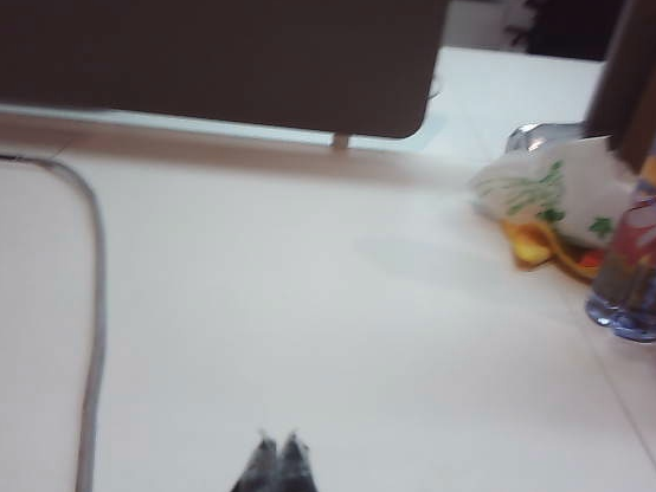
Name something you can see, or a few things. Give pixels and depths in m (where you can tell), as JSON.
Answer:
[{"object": "grey cable", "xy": [100, 314]}, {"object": "white plastic bag", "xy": [545, 194], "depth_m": 0.473}]

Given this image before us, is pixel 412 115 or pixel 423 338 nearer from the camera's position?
pixel 423 338

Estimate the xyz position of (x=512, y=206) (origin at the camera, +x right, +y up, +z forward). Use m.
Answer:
(0.171, 0.037, 0.500)

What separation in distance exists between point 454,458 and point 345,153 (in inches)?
17.40

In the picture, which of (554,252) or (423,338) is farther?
(554,252)

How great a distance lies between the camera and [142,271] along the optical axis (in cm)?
43.8

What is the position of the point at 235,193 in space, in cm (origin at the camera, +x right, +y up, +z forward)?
(-9.8, 5.5, 56.4)

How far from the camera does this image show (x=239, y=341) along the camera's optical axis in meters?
0.37

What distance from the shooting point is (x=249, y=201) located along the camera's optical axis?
1.803 ft

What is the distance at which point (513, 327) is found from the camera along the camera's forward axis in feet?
1.31

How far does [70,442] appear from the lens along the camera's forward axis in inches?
11.77

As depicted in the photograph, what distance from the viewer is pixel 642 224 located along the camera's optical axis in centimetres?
36.5

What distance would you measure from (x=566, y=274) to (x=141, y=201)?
404 mm

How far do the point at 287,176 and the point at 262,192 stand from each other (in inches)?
1.84

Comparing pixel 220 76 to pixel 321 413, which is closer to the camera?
pixel 321 413

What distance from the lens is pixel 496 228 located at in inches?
20.63

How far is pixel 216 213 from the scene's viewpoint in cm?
52.5

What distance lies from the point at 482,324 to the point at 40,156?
1.722 ft
